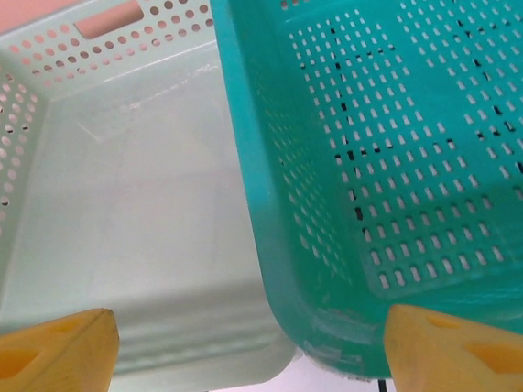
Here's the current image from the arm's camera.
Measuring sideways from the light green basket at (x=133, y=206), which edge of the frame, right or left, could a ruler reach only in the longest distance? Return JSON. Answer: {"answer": "right"}
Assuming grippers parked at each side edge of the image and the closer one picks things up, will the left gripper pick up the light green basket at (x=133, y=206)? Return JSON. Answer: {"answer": "yes"}
